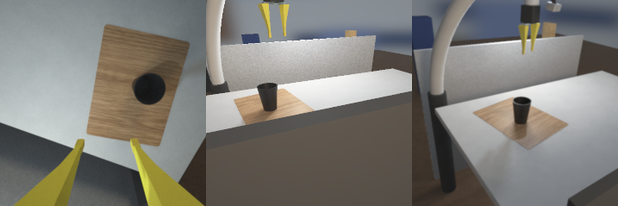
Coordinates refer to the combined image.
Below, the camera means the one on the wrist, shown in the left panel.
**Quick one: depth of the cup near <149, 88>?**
It's about 41.5 cm away.

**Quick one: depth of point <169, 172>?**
It's about 48.9 cm away.

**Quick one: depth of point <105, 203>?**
It's about 59.5 cm away.

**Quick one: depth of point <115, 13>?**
It's about 38.7 cm away.

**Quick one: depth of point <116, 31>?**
It's about 39.6 cm away.

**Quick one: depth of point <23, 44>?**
It's about 41.5 cm away.

